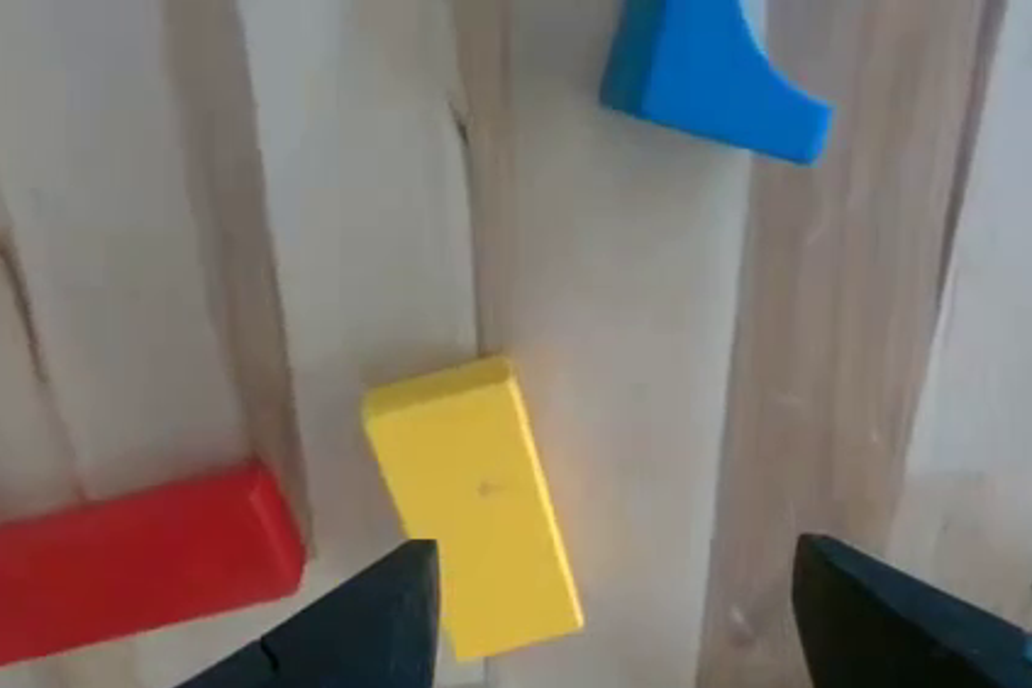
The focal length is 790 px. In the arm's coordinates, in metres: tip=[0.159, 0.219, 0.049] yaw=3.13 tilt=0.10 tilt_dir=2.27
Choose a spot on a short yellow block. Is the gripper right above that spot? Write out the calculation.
Short yellow block: pixel (474, 511)
Where the gripper would land: (584, 403)
Gap right in the image ≈ -0.023 m
Gap up in the image ≈ -0.017 m
Image right, in the arm's axes = (cos(yaw), sin(yaw)) = (cos(3.13), sin(3.13)) = (-1.000, 0.012)
Image up, in the arm's axes = (-sin(yaw), cos(yaw)) = (-0.012, -1.000)
Move = gap right × image right + gap up × image up = -0.023 × (-1.000, 0.012) + (-0.017) × (-0.012, -1.000) = (0.023, 0.017) m
Target = tip + move = (0.159, 0.219) + (0.023, 0.017) = (0.182, 0.236) m
Distance to move = √(0.023² + 0.017²) = 0.029 m
Lined up (within 0.02 m)? 0.029 ≥ 0.02, so no
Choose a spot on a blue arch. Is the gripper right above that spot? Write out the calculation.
Blue arch: pixel (711, 89)
Where the gripper would land: (584, 403)
Gap right in the image ≈ 0.017 m
Gap up in the image ≈ 0.059 m
Image right, in the arm's axes = (cos(yaw), sin(yaw)) = (cos(3.13), sin(3.13)) = (-1.000, 0.012)
Image up, in the arm's axes = (-sin(yaw), cos(yaw)) = (-0.012, -1.000)
Move = gap right × image right + gap up × image up = 0.017 × (-1.000, 0.012) + 0.059 × (-0.012, -1.000) = (-0.018, -0.059) m
Target = tip + move = (0.159, 0.219) + (-0.018, -0.059) = (0.141, 0.160) m
Distance to move = √((-0.018)² + (-0.059)²) = 0.062 m
Lined up (within 0.02 m)? 0.062 ≥ 0.02, so no
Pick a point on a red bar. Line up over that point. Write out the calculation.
Red bar: pixel (84, 572)
Where the gripper would land: (584, 403)
Gap right in the image ≈ -0.101 m
Gap up in the image ≈ -0.028 m
Image right, in the arm's axes = (cos(yaw), sin(yaw)) = (cos(3.13), sin(3.13)) = (-1.000, 0.012)
Image up, in the arm's axes = (-sin(yaw), cos(yaw)) = (-0.012, -1.000)
Move = gap right × image right + gap up × image up = -0.101 × (-1.000, 0.012) + (-0.028) × (-0.012, -1.000) = (0.101, 0.027) m
Target = tip + move = (0.159, 0.219) + (0.101, 0.027) = (0.260, 0.246) m
Distance to move = √(0.101² + 0.027²) = 0.105 m
Lined up to begin with (within 0.02 m)? 0.105 ≥ 0.02, so no
